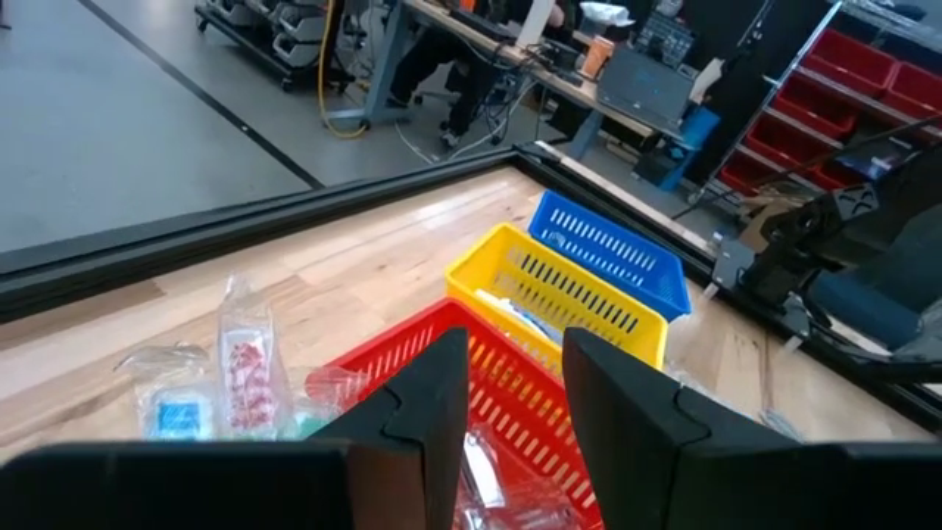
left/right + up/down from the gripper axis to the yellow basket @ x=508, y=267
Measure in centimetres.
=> right 1.7 / down 7.9
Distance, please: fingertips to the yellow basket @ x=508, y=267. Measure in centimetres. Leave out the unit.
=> 29.0
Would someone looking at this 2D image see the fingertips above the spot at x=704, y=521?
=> yes
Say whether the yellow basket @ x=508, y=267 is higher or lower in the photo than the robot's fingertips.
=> higher
